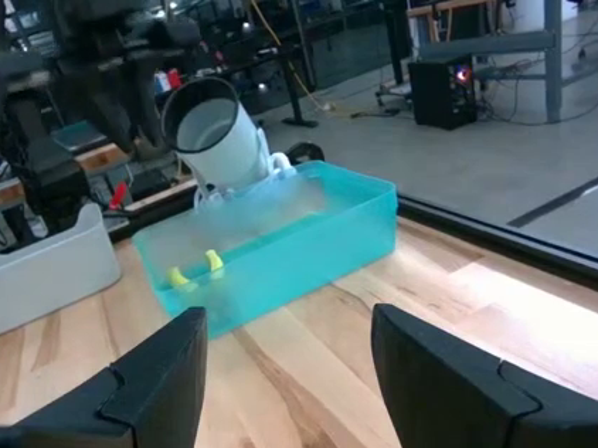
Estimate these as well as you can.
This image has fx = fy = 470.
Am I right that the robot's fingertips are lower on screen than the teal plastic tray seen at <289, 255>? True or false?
True
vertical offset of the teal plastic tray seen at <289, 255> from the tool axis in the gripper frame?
3.7 in down
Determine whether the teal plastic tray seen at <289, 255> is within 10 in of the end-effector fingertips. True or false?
False
